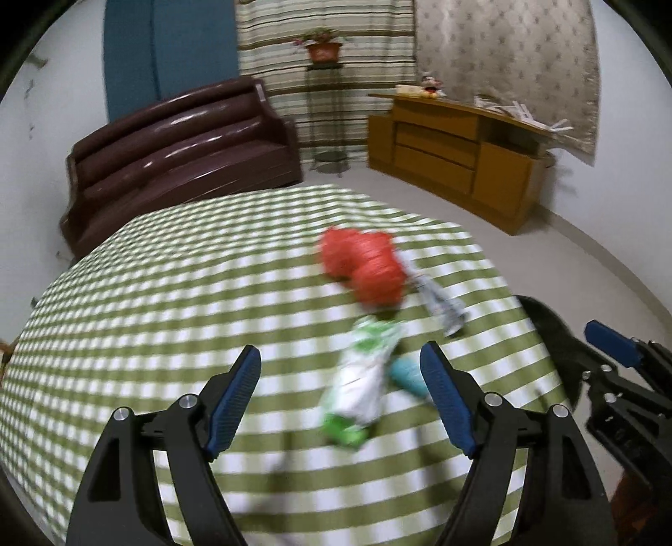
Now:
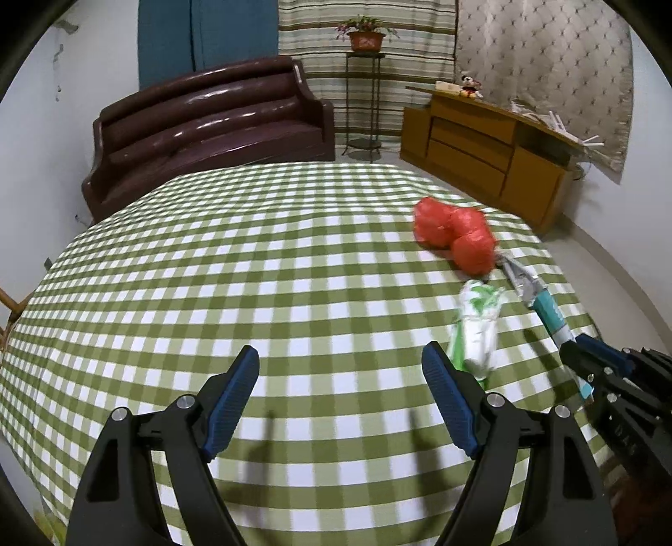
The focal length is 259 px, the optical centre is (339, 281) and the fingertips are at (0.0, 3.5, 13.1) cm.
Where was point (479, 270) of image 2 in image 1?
[384, 301]
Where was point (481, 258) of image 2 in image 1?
[385, 288]
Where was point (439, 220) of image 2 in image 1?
[341, 251]
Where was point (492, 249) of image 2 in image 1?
[401, 275]
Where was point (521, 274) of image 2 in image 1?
[436, 298]
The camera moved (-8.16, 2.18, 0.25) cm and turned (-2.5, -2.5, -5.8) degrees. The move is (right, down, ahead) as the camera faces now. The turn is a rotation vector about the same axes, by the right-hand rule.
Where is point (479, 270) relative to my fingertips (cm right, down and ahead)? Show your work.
Same point in image 1: (384, 301)
Lens distortion: too large to triangulate
Estimated depth ≈ 21.0 cm
Right of the camera ≈ 12.6 cm
Down from the camera ≈ -1.0 cm
From the fingertips = (right, down, depth) - fingertips = (12.6, -1.0, 21.0) - (0.0, 3.5, 13.1) = (12.6, -4.5, 7.9) cm
Is that point where the fingertips would close? no
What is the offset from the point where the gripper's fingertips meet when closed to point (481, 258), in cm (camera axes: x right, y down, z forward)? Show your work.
Same point in image 1: (385, 288)
Lens distortion: too large to triangulate
Estimated depth ≈ 20.2 cm
Right of the camera ≈ 12.5 cm
Down from the camera ≈ -2.1 cm
From the fingertips = (right, down, depth) - fingertips = (12.5, -2.1, 20.2) - (0.0, 3.5, 13.1) = (12.5, -5.6, 7.1) cm
Is that point where the fingertips would close? no
